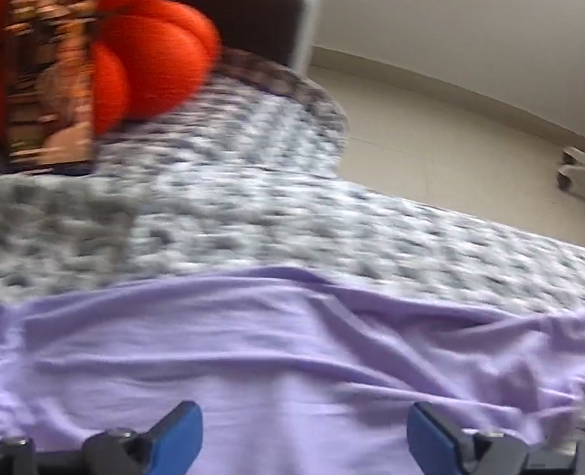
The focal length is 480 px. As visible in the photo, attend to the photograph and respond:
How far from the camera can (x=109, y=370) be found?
212 millimetres

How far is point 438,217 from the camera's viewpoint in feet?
1.258

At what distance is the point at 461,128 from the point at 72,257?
171.2cm

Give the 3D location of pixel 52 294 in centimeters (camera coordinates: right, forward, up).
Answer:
(-14.2, 25.7, -3.0)

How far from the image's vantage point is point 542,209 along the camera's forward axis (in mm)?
1326

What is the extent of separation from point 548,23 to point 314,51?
1032mm

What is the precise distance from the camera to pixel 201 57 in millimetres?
453

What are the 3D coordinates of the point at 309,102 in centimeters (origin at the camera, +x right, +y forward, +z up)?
(2.1, 62.3, 18.1)

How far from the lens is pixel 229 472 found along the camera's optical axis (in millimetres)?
178

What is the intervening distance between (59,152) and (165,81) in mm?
121

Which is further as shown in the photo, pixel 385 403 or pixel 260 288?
pixel 260 288

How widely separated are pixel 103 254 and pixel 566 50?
2121 mm

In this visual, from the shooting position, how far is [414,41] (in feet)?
6.223

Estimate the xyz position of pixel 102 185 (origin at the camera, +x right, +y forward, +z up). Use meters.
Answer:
(-0.130, 0.311, 0.038)

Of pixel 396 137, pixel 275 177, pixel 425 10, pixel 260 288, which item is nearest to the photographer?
pixel 260 288

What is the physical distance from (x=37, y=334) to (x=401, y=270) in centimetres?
22.5

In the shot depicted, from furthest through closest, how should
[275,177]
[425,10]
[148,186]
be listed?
[425,10]
[275,177]
[148,186]

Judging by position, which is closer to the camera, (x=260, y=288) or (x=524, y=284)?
(x=260, y=288)

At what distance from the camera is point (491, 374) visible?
9.73 inches

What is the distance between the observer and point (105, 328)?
231mm

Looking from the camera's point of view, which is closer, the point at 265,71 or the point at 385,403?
the point at 385,403

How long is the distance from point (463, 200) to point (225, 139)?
96.4 centimetres

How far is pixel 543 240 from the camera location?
39.7 cm
